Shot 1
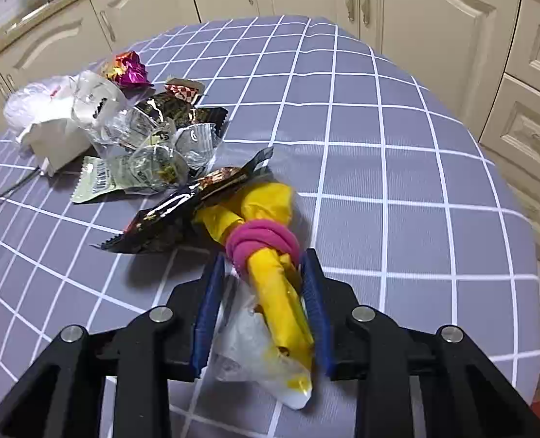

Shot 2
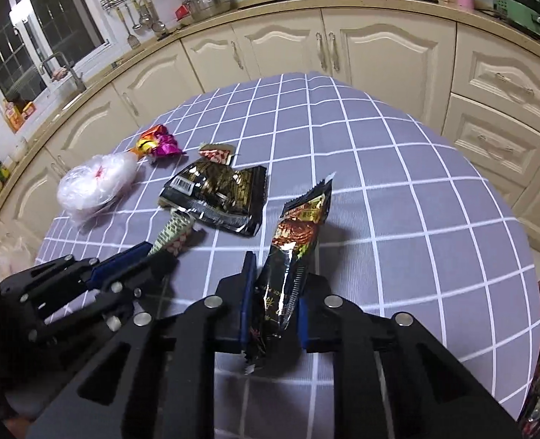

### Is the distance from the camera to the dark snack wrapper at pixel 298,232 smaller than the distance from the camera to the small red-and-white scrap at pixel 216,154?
Yep

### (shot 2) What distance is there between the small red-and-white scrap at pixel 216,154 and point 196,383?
approx 17.2 cm

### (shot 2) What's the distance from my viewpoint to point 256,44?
Roughly 71.1 cm.

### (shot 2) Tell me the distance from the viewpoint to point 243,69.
I'd estimate 86.2 cm.

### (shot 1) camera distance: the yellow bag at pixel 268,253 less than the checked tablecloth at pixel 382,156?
Yep

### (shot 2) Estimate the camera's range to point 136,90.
About 85.3 cm from the camera.

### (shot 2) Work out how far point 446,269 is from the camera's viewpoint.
About 9.8 cm.

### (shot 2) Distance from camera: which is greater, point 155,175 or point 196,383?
Point 155,175, I'd say.

